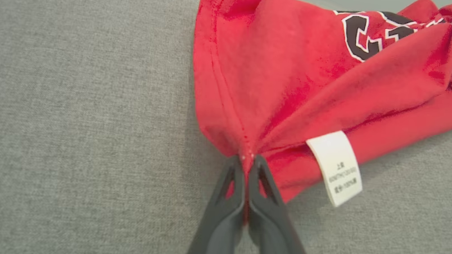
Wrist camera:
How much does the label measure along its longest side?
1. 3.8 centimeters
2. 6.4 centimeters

1. 3.8 centimeters

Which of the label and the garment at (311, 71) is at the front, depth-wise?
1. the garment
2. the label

2. the label

